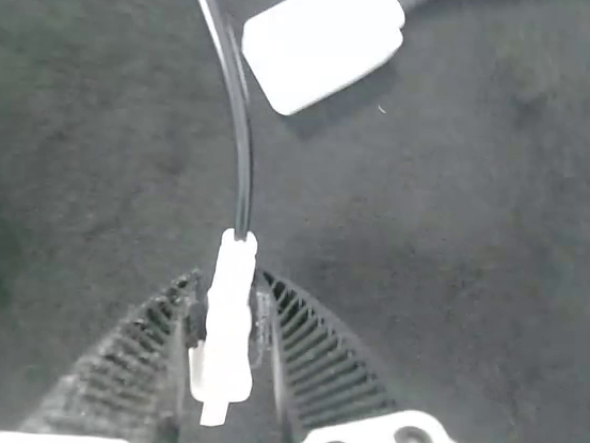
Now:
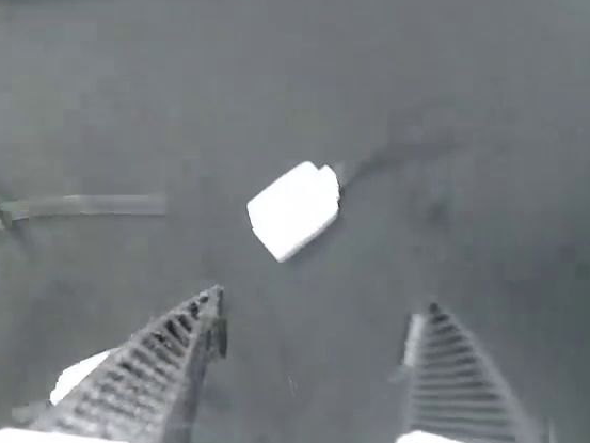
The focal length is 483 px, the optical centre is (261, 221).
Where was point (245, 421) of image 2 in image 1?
hidden
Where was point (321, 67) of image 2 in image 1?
out of view
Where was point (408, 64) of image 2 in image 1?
out of view
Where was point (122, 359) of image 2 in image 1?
on the gripper
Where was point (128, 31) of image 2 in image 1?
out of view
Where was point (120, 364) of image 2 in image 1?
on the gripper
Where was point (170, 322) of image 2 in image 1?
on the gripper
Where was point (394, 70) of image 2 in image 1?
out of view
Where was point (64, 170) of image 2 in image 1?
out of view
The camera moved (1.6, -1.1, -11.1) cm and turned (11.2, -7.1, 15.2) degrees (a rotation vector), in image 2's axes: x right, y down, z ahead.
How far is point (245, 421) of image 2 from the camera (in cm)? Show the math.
Same point in image 1: hidden, so can't triangulate
Depth by eye ≈ 27.4 cm
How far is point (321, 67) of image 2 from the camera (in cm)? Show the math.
Same point in image 1: out of view, so can't triangulate
Depth by eye ≈ 31.4 cm
